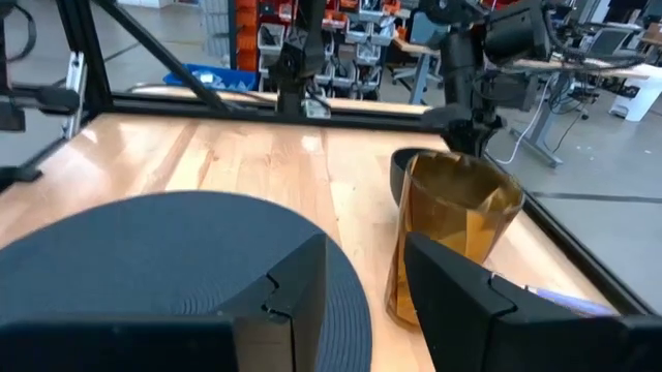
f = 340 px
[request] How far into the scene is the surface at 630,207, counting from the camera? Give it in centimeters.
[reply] 228.3
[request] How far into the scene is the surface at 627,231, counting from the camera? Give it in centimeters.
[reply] 202.9
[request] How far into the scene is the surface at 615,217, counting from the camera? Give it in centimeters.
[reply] 215.0
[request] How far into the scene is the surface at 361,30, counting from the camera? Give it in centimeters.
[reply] 208.3
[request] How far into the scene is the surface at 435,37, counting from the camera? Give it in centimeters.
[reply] 46.6
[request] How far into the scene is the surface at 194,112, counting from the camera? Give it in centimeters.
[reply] 64.9
